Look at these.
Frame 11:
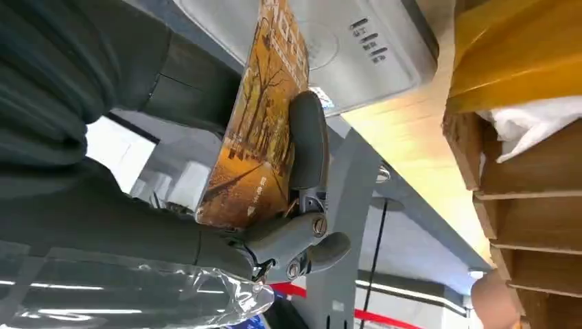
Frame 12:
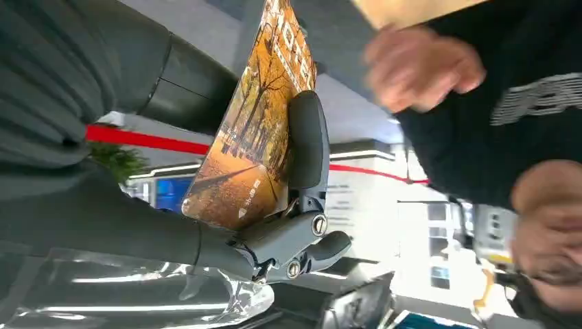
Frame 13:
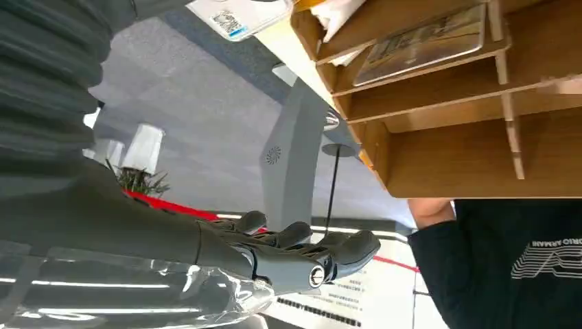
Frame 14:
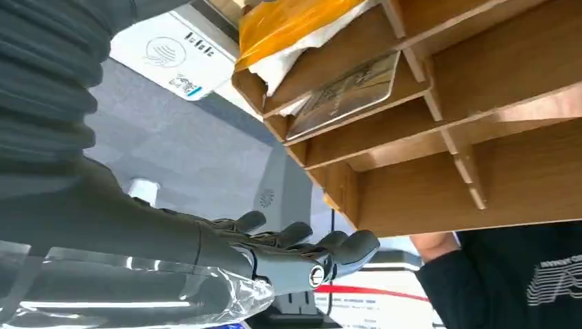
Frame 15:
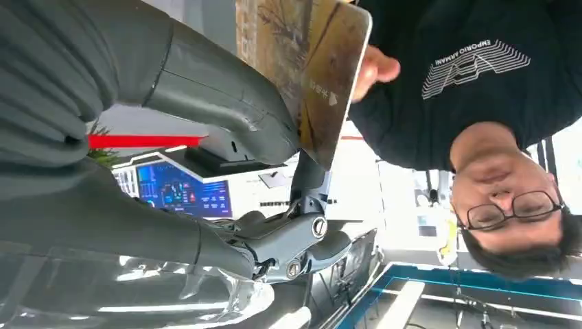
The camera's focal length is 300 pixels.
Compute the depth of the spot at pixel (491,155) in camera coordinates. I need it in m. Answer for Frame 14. 0.209 m
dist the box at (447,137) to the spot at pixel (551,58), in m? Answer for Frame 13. 0.102 m
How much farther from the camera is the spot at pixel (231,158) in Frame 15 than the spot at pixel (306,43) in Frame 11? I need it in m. 1.083 m
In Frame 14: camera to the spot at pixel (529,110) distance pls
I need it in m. 0.189 m
